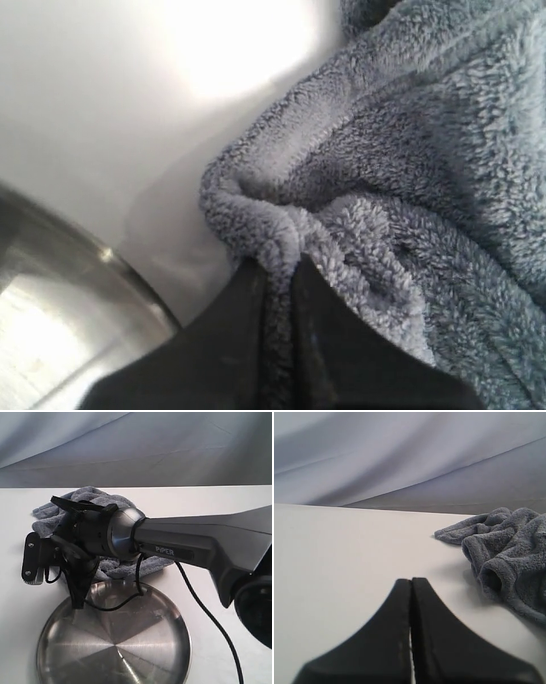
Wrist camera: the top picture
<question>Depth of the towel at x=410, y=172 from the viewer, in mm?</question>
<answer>From the viewpoint of this photo, the towel at x=410, y=172 is 155 millimeters away.</answer>
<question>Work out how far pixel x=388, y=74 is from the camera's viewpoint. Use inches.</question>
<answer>The distance between the lens and pixel x=388, y=74 is 5.7 inches.</answer>
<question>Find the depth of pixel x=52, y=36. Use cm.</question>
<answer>The distance between the lens and pixel x=52, y=36 is 11.8 centimeters.</answer>
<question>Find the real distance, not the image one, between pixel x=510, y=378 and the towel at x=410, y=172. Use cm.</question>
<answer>distance from pixel x=510, y=378 to the towel at x=410, y=172 is roughly 7.9 centimeters</answer>
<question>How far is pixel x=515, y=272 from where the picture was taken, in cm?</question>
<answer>Pixel x=515, y=272 appears at a camera distance of 14.3 centimeters.</answer>
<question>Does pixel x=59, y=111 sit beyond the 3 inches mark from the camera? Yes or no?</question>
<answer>Yes.</answer>
